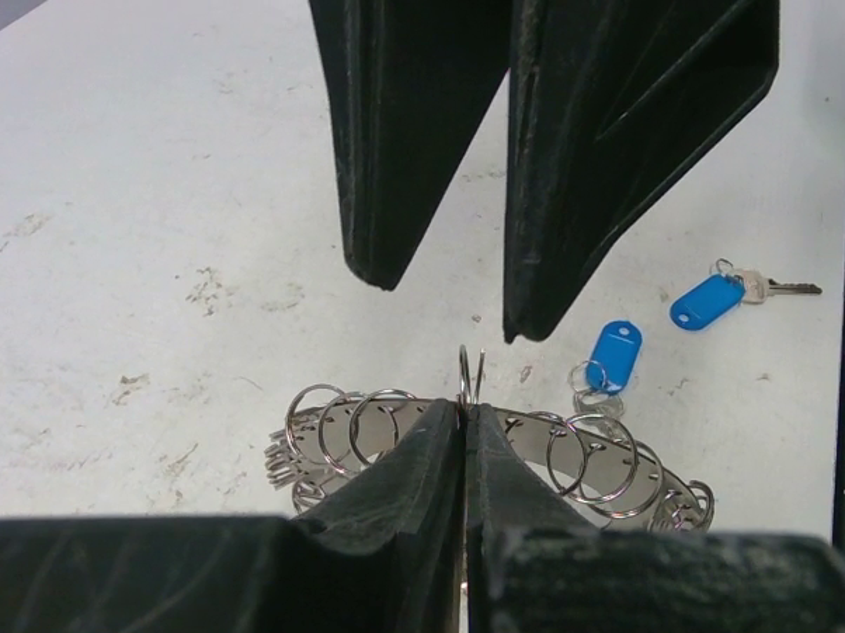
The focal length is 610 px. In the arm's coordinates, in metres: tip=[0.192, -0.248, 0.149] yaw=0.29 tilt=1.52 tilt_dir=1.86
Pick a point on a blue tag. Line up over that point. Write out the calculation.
Blue tag: pixel (717, 294)
Where the gripper would land: (474, 575)
Gap right in the picture: about 0.135 m
Gap up in the picture: about 0.154 m
Picture right, in the arm's axes = (cos(yaw), sin(yaw)) = (cos(0.29), sin(0.29)) = (0.958, 0.286)
Picture up, in the arm's axes = (-sin(yaw), cos(yaw)) = (-0.286, 0.958)
Move = gap right * picture right + gap up * picture up = 0.135 * (0.958, 0.286) + 0.154 * (-0.286, 0.958) = (0.085, 0.186) m
New position = tip + move = (0.192, -0.248) + (0.085, 0.186) = (0.277, -0.062) m
Length of the move = sqrt(0.085^2 + 0.186^2) = 0.205 m
Already lined up (within 0.02 m)? 0.205 >= 0.02, so no
